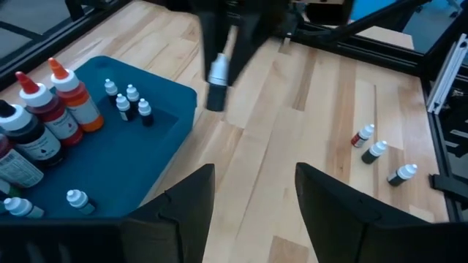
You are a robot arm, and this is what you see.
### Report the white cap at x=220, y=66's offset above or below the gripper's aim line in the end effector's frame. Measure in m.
0.041 meters up.

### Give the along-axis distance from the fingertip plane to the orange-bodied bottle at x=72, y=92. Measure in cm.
Approximately 20.3 centimeters.

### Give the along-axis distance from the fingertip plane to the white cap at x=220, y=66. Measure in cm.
Approximately 10.8 centimeters.

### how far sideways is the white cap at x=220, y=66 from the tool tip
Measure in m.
0.023 meters left.

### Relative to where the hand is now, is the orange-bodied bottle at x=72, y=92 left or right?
Left.

